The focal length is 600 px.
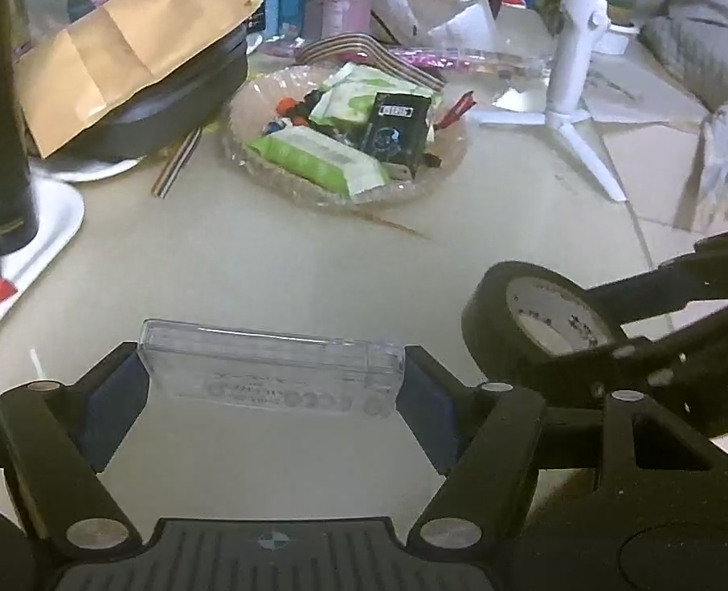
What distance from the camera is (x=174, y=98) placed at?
43.9cm

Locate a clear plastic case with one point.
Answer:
(273,366)

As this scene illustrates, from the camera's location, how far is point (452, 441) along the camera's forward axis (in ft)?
0.38

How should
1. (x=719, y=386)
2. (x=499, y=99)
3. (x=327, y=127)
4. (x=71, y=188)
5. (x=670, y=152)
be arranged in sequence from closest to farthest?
(x=719, y=386), (x=71, y=188), (x=327, y=127), (x=499, y=99), (x=670, y=152)

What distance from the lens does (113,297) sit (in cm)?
36.2

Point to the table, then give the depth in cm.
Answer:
(278,262), 41.1 cm

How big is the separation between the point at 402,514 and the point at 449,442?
0.607ft

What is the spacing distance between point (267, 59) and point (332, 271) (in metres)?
0.39

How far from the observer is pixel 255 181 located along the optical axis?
0.48 metres

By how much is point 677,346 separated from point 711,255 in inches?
3.64

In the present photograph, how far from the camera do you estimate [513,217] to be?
493mm

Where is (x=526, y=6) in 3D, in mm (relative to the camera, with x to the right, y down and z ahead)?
(370, -601, 1143)

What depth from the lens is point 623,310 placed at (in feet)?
0.78

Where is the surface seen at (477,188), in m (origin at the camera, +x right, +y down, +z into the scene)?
(0.102, -0.093, 0.520)

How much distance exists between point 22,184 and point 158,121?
12.5 centimetres

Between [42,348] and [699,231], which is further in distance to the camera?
[699,231]

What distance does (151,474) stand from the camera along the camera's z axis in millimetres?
275

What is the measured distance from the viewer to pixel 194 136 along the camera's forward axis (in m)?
0.51

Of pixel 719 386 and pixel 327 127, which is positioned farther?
pixel 327 127
